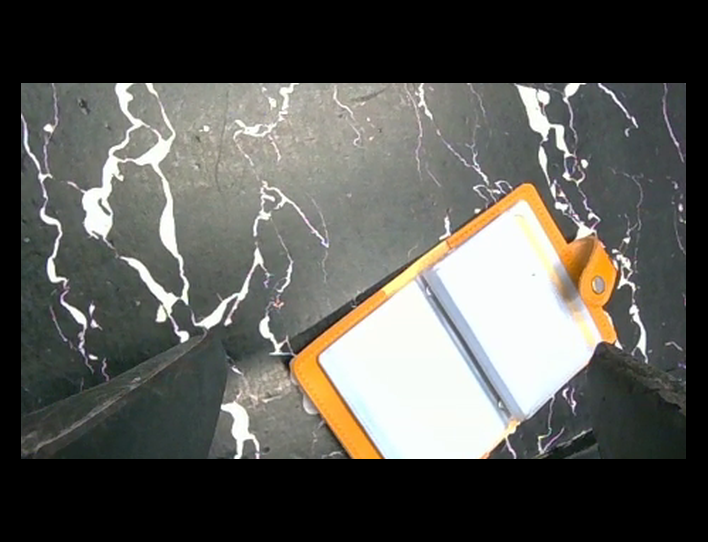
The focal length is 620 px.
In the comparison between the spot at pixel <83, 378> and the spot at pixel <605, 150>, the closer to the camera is the spot at pixel <83, 378>.
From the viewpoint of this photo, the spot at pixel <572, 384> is 329 mm away.
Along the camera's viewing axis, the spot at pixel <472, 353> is 304 mm out.
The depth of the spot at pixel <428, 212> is 305 mm.
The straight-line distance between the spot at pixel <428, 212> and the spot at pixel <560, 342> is 98 mm.
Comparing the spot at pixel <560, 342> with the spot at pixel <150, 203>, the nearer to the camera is the spot at pixel <150, 203>.
